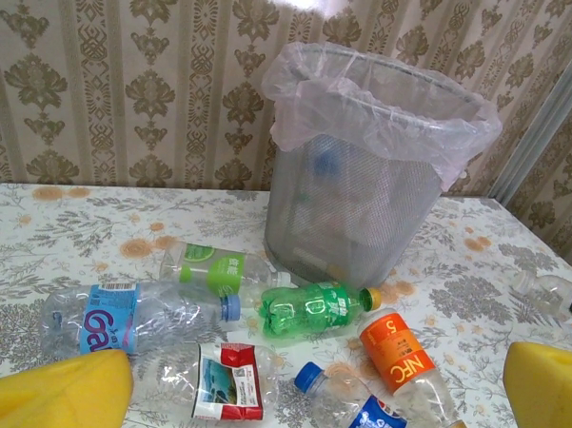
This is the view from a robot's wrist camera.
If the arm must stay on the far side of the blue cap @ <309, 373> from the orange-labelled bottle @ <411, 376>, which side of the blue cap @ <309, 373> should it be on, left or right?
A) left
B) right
A) left
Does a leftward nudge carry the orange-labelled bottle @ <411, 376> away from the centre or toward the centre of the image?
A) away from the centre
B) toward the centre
B) toward the centre
